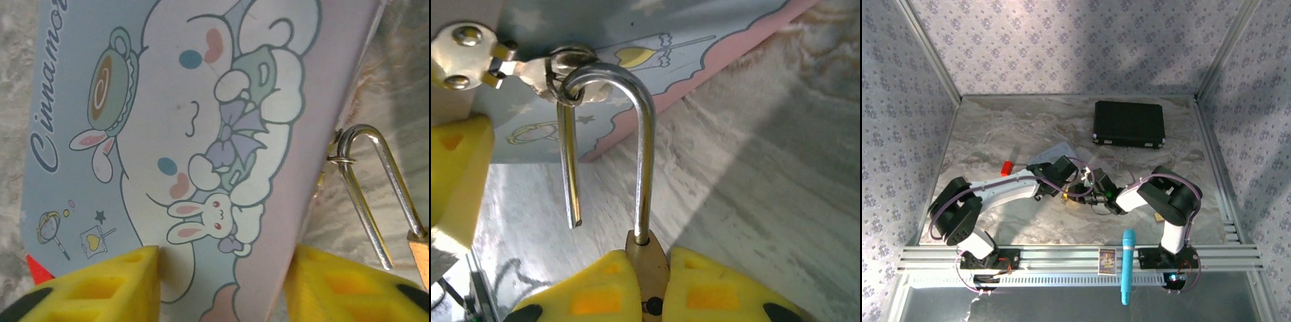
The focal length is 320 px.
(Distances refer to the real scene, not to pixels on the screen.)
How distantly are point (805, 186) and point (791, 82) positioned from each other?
0.080ft

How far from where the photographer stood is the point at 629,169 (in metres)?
0.131

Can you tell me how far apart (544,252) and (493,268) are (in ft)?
0.551

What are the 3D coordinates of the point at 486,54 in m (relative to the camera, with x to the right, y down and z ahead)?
(-0.033, -0.022, 0.065)

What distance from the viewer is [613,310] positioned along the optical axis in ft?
0.244

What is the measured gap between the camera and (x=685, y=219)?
10.5 cm

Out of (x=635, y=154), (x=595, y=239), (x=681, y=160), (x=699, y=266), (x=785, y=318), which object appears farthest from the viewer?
(x=595, y=239)

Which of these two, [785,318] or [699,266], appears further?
[699,266]

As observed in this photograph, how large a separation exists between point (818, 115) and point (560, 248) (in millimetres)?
163

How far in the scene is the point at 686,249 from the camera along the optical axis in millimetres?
96

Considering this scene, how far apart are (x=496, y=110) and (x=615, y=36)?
47mm

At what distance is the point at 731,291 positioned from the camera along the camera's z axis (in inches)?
2.76

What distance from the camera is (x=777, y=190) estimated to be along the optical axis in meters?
0.078

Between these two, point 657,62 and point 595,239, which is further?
point 595,239

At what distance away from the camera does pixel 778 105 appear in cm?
7.7

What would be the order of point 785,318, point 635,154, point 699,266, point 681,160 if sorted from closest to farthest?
1. point 785,318
2. point 699,266
3. point 681,160
4. point 635,154

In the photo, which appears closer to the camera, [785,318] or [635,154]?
[785,318]

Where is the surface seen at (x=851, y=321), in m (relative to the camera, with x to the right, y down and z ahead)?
(0.042, 0.033, 0.065)

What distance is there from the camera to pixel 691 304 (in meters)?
0.073

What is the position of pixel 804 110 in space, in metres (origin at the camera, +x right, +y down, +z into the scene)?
(0.037, -0.012, 0.072)

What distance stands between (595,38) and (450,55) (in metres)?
0.029

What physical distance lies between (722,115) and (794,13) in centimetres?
3.2

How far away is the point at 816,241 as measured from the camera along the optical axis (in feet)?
0.232
